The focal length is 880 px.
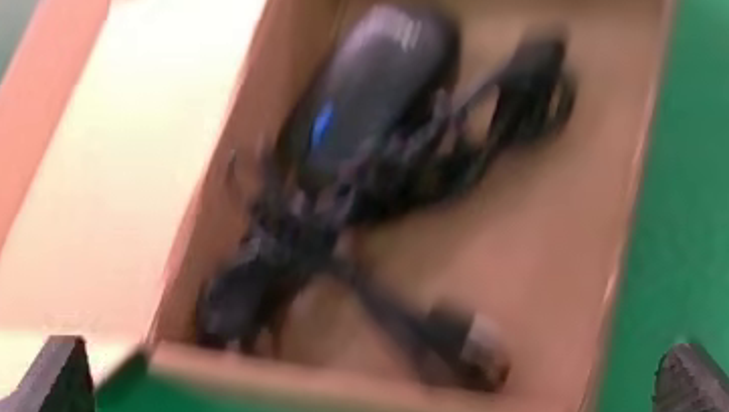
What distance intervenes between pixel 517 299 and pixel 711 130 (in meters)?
0.109

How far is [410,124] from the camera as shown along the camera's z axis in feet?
1.397

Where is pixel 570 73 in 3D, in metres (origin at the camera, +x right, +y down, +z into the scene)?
(0.093, -0.059, 0.418)

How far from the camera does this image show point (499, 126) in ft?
1.340

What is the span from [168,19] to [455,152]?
20.5 centimetres

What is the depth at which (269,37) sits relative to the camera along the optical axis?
45.3cm

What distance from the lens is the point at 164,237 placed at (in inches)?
16.88

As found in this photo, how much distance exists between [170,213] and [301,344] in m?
0.096

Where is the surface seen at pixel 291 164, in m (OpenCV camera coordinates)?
(-0.037, -0.020, 0.441)

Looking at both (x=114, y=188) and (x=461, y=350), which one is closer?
(x=461, y=350)

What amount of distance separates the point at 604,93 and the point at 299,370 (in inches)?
7.36

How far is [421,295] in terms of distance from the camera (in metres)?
0.395

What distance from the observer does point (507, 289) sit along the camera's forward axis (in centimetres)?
38.3

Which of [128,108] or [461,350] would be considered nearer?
[461,350]

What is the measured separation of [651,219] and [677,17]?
10.3 centimetres

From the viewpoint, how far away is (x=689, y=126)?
1.289 ft

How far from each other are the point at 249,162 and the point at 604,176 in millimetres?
165

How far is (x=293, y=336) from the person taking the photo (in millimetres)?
406

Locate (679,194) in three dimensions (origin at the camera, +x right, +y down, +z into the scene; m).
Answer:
(0.131, -0.004, 0.379)

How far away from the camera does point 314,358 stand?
39.7 centimetres

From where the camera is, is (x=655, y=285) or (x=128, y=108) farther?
(x=128, y=108)
